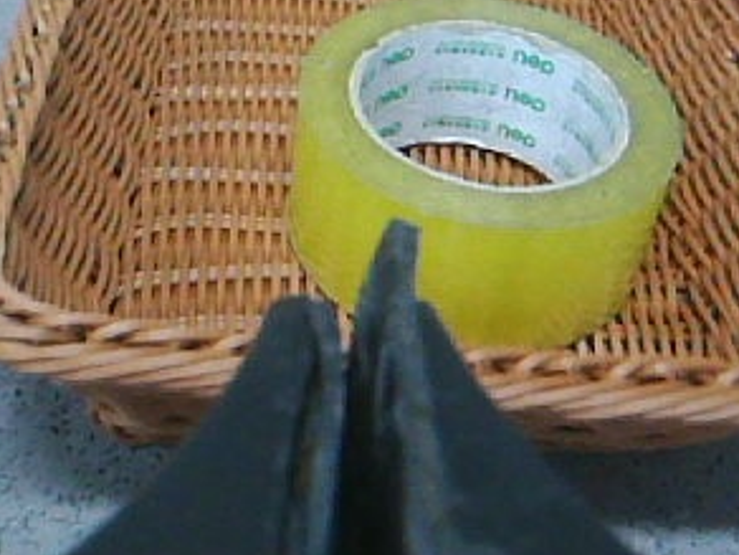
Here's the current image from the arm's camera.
What's the distance from my viewpoint to the spot at pixel <515, 500>? Use a full sentence. The distance between the camera and the spot at pixel <515, 500> comes out to 3.1 inches.
Guess how far the spot at pixel <317, 325> is from the lens. Use a full sentence. The spot at pixel <317, 325> has a depth from the camera of 4.3 inches.
How much extra depth does the spot at pixel <226, 110> have over the spot at pixel <312, 133>? Use a full sentence. Taking the spot at pixel <312, 133> as the reference, the spot at pixel <226, 110> is farther away by 3.5 inches.
what depth is the spot at pixel <49, 178> at
Use a full sentence. The spot at pixel <49, 178> lies at roughly 13.2 inches from the camera.
Say the depth of the spot at pixel <34, 140>. Use a full sentence. The photo places the spot at pixel <34, 140> at a depth of 13.0 inches.
depth from camera for the spot at pixel <3, 188>
Use a full sentence. The distance from the camera to the spot at pixel <3, 188> is 11.9 inches.
Determine the distance from the spot at pixel <515, 500> to the spot at pixel <312, 133>. Use a full sentence. The real-world distance between the spot at pixel <515, 500> and the spot at pixel <312, 133> is approximately 10.2 inches.
